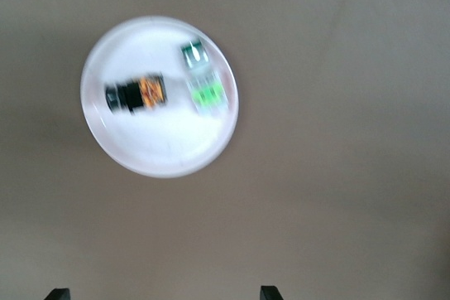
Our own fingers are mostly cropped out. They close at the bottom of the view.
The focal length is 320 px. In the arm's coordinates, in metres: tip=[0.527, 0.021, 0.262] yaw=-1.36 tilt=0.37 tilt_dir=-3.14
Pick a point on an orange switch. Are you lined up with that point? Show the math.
Orange switch: pixel (137, 96)
Going straight down, the gripper lands at: (195, 130)
Offset right in the image: about -0.062 m
Offset up in the image: about 0.050 m
Image right, in the arm's axes = (cos(yaw), sin(yaw)) = (cos(-1.36), sin(-1.36)) = (0.209, -0.978)
Image up, in the arm's axes = (-sin(yaw), cos(yaw)) = (0.978, 0.209)
Move = offset right * image right + offset up * image up = -0.062 * (0.209, -0.978) + 0.050 * (0.978, 0.209) = (0.036, 0.071) m
Target = tip + move = (0.527, 0.021) + (0.036, 0.071) = (0.563, 0.092) m
Distance to move = sqrt(0.036^2 + 0.071^2) = 0.080 m
Lined up (within 0.02 m)? 0.080 >= 0.02, so no
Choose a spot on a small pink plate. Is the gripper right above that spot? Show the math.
Small pink plate: pixel (160, 148)
Going straight down, the gripper lands at: (195, 130)
Offset right in the image: about -0.045 m
Offset up in the image: about -0.025 m
Image right, in the arm's axes = (cos(yaw), sin(yaw)) = (cos(-1.36), sin(-1.36)) = (0.209, -0.978)
Image up, in the arm's axes = (-sin(yaw), cos(yaw)) = (0.978, 0.209)
Move = offset right * image right + offset up * image up = -0.045 * (0.209, -0.978) + (-0.025) * (0.978, 0.209) = (-0.034, 0.039) m
Target = tip + move = (0.527, 0.021) + (-0.034, 0.039) = (0.493, 0.060) m
Distance to move = sqrt((-0.034)^2 + 0.039^2) = 0.052 m
Lined up (within 0.02 m)? 0.052 >= 0.02, so no
